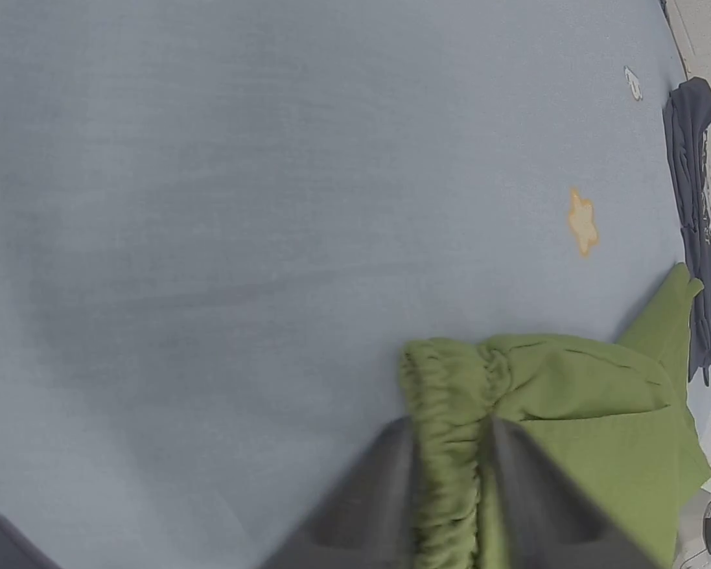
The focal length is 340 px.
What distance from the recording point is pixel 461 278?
112 mm

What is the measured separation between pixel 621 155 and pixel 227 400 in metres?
0.281

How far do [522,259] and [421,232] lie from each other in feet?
0.176

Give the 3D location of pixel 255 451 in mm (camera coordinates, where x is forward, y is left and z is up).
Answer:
(82, 26, -41)

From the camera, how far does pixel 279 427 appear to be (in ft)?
0.277

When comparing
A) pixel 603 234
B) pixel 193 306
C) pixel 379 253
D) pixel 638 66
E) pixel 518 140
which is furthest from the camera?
pixel 638 66

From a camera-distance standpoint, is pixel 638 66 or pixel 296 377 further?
pixel 638 66

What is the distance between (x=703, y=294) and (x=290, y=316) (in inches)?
20.45

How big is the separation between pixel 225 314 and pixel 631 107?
34.8 cm

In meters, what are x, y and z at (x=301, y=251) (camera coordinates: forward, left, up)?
(0.088, 0.014, 0.008)

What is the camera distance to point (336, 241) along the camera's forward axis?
0.301 feet

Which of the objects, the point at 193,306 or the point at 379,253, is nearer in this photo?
the point at 193,306

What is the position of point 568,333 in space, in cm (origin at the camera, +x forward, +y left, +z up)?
(14.4, -10.3, -2.7)

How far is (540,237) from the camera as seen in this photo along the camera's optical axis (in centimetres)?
13.3

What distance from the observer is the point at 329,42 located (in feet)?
0.291

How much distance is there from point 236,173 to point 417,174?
0.055m

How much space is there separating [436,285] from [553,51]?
0.561 feet

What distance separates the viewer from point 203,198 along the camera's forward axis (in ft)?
0.253

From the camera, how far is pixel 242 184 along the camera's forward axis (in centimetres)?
8.1

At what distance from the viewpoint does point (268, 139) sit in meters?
0.083

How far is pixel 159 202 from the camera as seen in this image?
2.86 inches

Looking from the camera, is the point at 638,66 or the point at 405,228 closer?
the point at 405,228

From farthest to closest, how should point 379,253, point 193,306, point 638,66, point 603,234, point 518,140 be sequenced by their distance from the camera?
1. point 638,66
2. point 603,234
3. point 518,140
4. point 379,253
5. point 193,306
